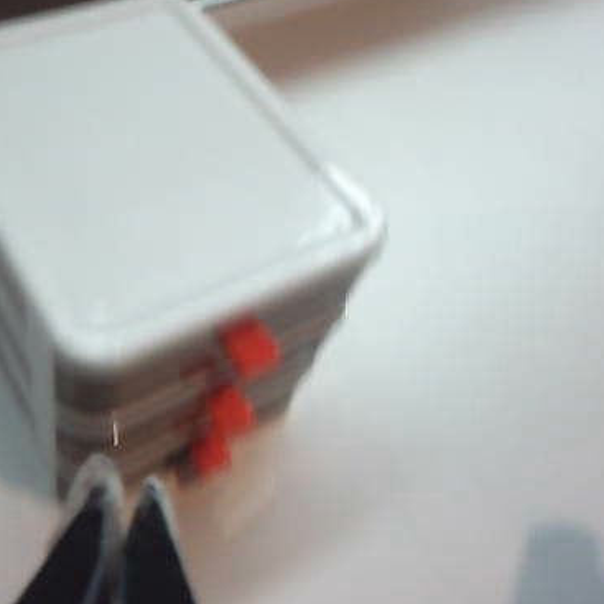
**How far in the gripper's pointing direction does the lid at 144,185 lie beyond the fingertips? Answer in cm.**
About 17.6 centimeters along the axis.

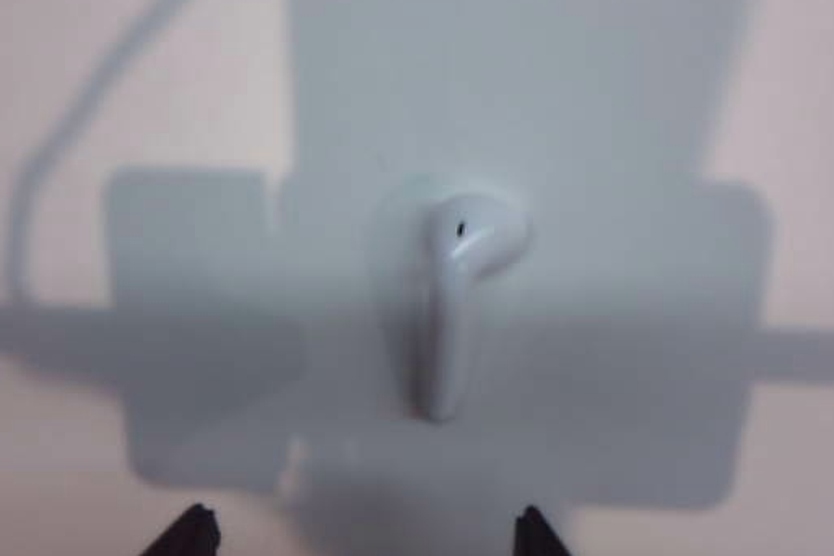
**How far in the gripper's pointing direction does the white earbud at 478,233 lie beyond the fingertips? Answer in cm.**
About 5.2 centimeters along the axis.

